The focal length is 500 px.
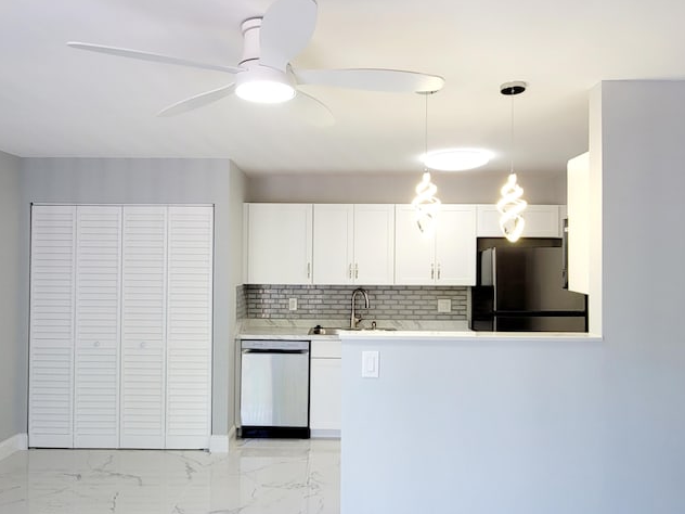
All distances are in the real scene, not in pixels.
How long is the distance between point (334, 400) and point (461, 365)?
7.45 feet

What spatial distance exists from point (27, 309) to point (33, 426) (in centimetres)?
94

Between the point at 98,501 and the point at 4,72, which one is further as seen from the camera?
the point at 98,501

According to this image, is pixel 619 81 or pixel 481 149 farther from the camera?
pixel 481 149

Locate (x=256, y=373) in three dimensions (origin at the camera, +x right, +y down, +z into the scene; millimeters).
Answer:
(-753, 1018, 4348)

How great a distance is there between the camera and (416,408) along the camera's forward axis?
7.63 feet

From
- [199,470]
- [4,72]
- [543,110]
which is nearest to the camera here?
[4,72]

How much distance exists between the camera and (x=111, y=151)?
3.82 metres

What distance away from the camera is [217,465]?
3.72 meters

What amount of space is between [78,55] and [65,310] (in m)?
2.59

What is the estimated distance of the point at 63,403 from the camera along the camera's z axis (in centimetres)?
401

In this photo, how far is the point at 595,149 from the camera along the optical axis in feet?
7.86

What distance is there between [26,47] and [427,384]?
7.33 feet

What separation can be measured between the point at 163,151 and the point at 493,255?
107 inches

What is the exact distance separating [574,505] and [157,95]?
284 centimetres

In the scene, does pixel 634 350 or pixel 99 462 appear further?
pixel 99 462

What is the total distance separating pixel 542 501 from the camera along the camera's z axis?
229 centimetres

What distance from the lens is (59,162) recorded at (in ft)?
13.3

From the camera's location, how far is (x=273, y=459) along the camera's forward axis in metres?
3.90

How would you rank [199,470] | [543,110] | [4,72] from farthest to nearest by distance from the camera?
[199,470] > [543,110] > [4,72]

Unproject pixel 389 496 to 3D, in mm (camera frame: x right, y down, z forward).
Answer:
(219, 1110, 2313)

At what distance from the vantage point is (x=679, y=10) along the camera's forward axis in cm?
170

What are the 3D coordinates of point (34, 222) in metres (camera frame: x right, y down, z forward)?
(-2.52, -0.28, 4.05)
